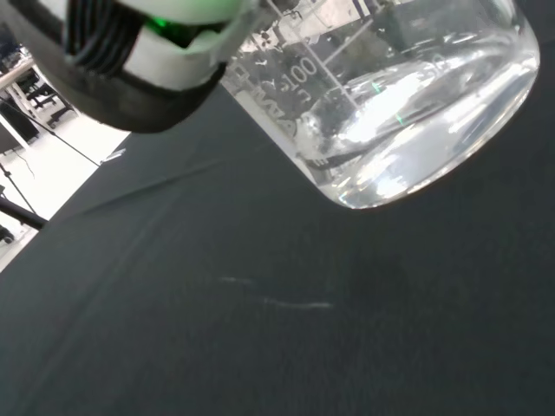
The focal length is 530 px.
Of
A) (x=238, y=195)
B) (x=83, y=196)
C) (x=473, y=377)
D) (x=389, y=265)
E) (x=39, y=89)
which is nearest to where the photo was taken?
(x=473, y=377)

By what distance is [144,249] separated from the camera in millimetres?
525

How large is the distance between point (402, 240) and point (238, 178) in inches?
9.88

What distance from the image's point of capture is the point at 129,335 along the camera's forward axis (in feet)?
1.345

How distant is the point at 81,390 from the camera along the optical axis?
38.3 cm

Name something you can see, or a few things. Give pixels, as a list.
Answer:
- held beaker [381, 104]

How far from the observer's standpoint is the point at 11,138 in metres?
4.374

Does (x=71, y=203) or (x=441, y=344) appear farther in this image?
(x=71, y=203)

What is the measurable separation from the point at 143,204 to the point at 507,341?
18.29 inches

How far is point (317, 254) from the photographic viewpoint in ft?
1.228

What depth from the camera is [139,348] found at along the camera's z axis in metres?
0.390

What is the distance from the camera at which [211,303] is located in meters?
0.391

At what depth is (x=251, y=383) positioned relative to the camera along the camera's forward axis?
0.306 m

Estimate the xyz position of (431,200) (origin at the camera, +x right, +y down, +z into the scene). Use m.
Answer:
(0.103, -0.006, 0.361)

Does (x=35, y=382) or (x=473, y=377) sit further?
(x=35, y=382)

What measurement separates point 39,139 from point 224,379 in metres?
4.786

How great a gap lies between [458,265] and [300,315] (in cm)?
10.0

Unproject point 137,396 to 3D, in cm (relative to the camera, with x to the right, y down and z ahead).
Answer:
(-9.3, 12.2, 34.7)
